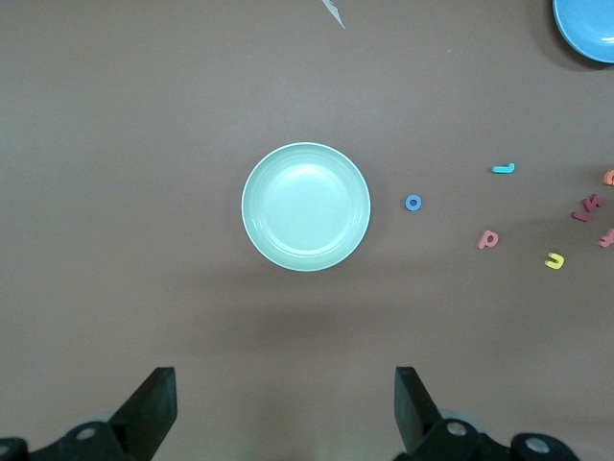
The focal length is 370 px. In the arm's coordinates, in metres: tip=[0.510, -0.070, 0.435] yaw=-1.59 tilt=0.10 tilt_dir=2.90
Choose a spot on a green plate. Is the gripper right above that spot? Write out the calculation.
Green plate: pixel (305, 206)
Spot straight below the gripper: (309, 223)
Error right in the image ≈ -0.005 m
Error up in the image ≈ 0.026 m
Image right, in the arm's axes = (cos(yaw), sin(yaw)) = (cos(-1.59), sin(-1.59)) = (-0.019, -1.000)
Image up, in the arm's axes = (-sin(yaw), cos(yaw)) = (1.000, -0.019)
Move = error right × image right + error up × image up = -0.005 × (-0.019, -1.000) + 0.026 × (1.000, -0.019) = (0.026, 0.005) m
Target = tip + move = (0.510, -0.070) + (0.026, 0.005) = (0.536, -0.065) m
Length of the move = √(0.026² + 0.005²) = 0.026 m
Lined up (within 0.02 m)? 0.026 ≥ 0.02, so no
